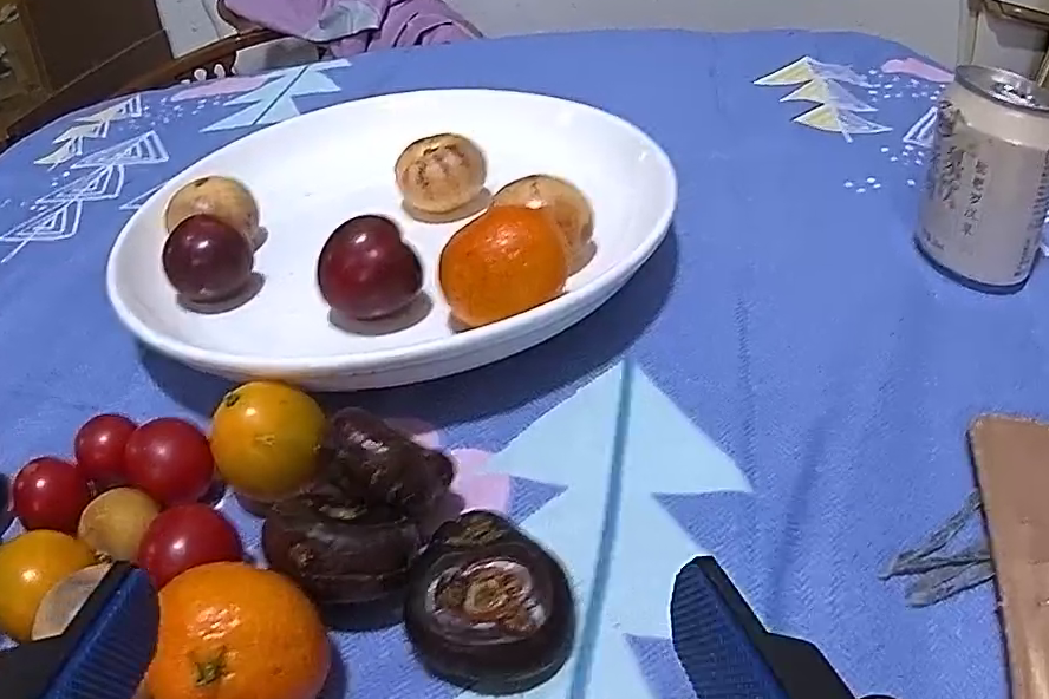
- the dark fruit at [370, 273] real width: 3.7cm.
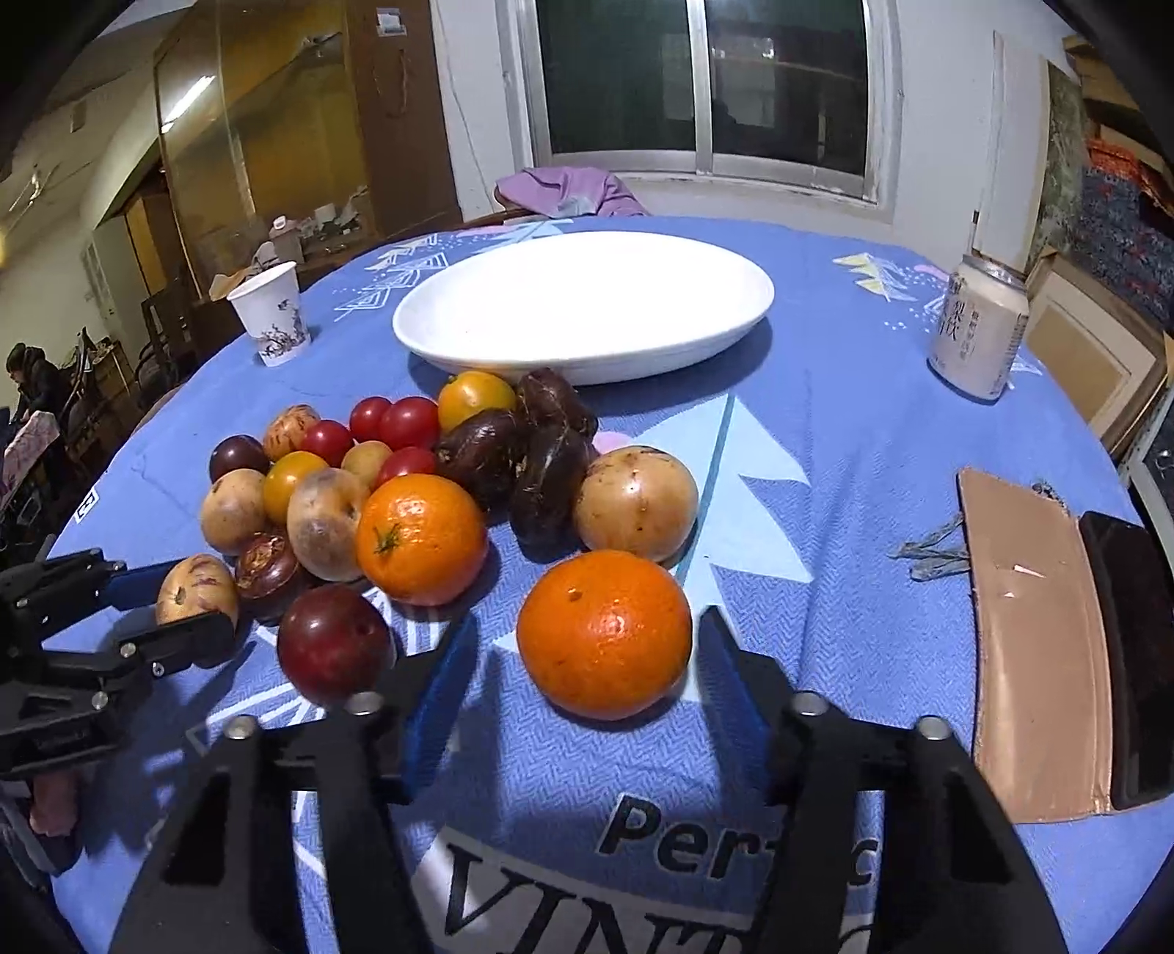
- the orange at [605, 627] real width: 4.4cm.
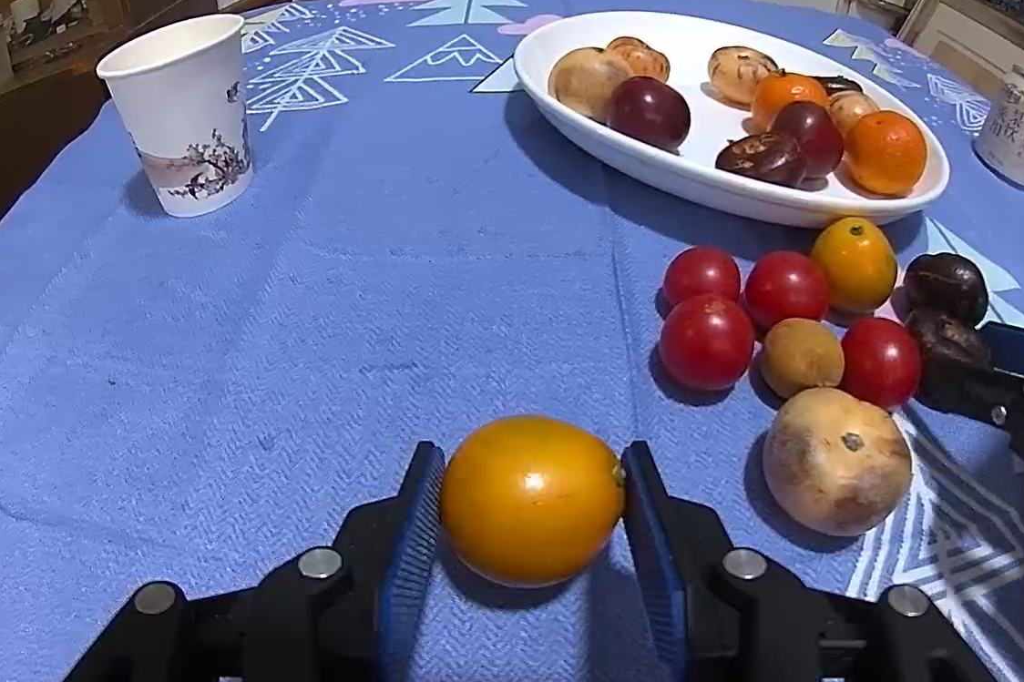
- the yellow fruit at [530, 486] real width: 3.5cm.
